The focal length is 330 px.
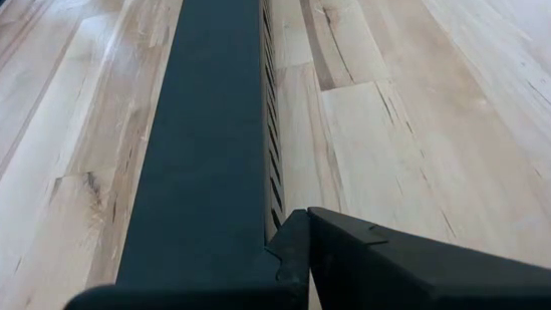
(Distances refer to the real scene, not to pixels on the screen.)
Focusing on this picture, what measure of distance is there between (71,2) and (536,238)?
0.421 metres

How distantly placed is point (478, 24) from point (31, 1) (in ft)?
1.407

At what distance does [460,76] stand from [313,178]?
0.102 meters

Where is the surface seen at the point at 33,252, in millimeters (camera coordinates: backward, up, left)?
(-167, -50, 125)

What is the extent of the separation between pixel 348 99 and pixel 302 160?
0.155 ft

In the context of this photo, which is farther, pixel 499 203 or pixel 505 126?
pixel 505 126

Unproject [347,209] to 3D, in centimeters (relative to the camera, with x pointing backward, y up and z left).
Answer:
(-14.8, -2.5, -3.3)

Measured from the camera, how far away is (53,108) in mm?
237

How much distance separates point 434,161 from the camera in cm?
15.4

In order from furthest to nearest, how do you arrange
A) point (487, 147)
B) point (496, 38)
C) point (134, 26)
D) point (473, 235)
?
point (134, 26), point (496, 38), point (487, 147), point (473, 235)

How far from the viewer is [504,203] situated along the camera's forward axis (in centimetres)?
13.6

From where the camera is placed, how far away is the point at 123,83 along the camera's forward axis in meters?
0.237

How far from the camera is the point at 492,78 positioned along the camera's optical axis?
17.6cm

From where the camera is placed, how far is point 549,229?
0.126 meters

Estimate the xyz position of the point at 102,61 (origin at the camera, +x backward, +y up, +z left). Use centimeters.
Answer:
(-26.0, 7.4, 13.6)

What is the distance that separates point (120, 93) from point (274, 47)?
112mm

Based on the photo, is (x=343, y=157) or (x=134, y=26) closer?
(x=343, y=157)

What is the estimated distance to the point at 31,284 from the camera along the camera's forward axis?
0.156 meters

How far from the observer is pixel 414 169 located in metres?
0.153

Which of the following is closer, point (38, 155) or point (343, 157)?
point (343, 157)

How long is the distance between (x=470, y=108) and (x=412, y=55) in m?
0.050

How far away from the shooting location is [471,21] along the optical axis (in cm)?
20.5

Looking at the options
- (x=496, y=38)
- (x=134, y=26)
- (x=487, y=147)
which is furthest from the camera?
(x=134, y=26)
